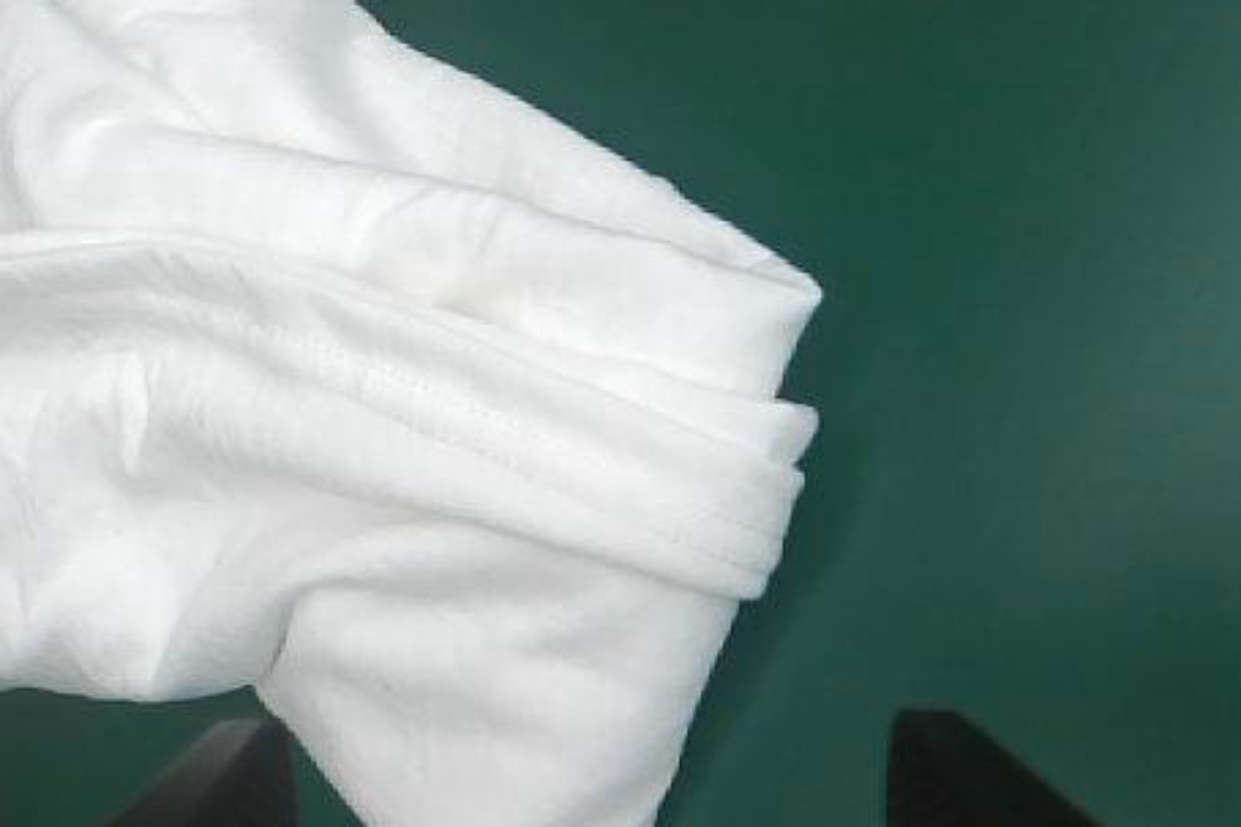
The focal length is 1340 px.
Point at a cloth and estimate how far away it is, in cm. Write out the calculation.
Pixel: (317, 383)
Edges: (160, 698), (455, 71)
Size in pixels = sqrt((455 - 160)**2 + (698 - 71)**2) = 693 px
Real size ~ 13.5 cm
Distance = focal length * real size / size in pixels = 1340 * 13.5 / 693 = 26.1 cm
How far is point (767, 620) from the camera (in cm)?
26.3
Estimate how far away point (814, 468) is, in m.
0.260
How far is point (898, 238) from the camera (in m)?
0.256
